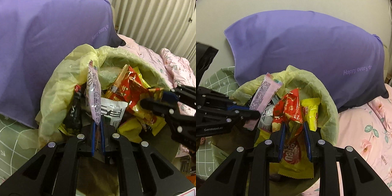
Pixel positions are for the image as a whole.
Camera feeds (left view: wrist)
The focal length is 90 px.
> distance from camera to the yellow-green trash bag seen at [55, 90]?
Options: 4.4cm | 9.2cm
9.2cm
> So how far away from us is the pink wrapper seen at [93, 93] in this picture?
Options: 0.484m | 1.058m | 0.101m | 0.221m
0.101m
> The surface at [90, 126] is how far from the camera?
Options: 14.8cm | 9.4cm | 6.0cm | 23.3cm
9.4cm
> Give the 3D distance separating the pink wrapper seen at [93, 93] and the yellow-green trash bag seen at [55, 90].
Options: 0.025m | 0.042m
0.042m
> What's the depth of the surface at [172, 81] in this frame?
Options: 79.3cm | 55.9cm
79.3cm
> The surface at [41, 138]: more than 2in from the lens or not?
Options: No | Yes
Yes
